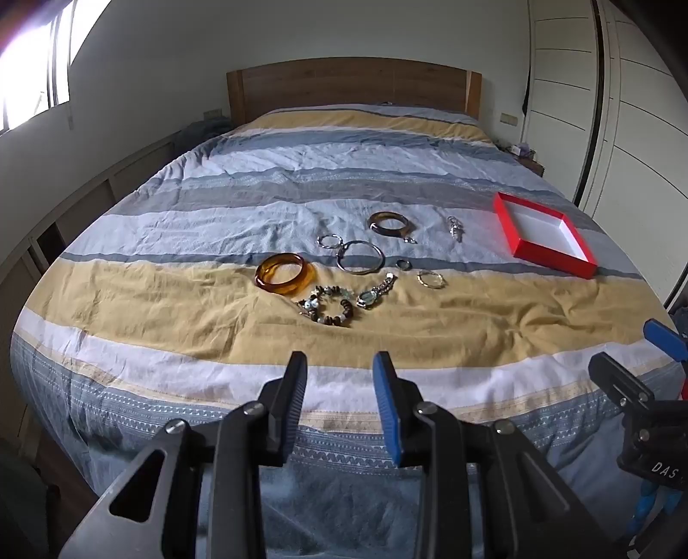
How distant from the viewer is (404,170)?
2.328 ft

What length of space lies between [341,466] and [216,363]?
0.565 feet

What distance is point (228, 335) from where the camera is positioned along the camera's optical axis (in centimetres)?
29.1

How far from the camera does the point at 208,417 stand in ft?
0.653

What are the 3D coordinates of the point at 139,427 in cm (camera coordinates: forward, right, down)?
(17.4, -19.6, 13.4)

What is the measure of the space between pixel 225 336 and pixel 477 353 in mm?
292

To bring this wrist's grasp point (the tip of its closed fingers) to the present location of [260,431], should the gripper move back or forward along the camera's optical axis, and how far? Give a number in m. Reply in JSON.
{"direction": "back", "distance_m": 0.060}

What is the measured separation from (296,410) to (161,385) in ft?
0.792

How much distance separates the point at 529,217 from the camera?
0.496m

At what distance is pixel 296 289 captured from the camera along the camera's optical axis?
348 mm

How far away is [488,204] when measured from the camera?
54.3cm

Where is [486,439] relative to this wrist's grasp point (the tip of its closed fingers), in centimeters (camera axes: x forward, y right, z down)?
(-6.7, 4.6, 1.2)

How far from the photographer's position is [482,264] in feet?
1.258

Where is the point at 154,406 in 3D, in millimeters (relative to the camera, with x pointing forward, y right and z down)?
(199, -189, 119)

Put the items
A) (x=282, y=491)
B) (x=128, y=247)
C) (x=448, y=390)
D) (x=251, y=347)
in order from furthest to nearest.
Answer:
(x=128, y=247) → (x=251, y=347) → (x=448, y=390) → (x=282, y=491)

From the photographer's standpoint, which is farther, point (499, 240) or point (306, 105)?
point (306, 105)

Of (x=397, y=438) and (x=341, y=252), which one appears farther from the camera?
(x=341, y=252)

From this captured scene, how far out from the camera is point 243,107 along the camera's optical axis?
5.022 feet

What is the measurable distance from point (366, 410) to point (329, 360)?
67 millimetres

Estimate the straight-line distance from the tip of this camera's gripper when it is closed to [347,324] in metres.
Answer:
0.168

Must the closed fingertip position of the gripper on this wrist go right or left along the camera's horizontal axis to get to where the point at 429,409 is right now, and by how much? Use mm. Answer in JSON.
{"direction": "right", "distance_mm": 29}

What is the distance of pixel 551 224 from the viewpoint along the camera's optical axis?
0.485m

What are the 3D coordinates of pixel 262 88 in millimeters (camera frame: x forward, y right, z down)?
(1444, -569, -1457)

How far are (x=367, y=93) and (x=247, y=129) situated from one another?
87.1cm

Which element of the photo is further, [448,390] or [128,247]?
[128,247]

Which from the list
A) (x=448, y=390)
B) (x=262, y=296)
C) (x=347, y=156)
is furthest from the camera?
(x=347, y=156)

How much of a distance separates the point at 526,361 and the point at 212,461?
323mm
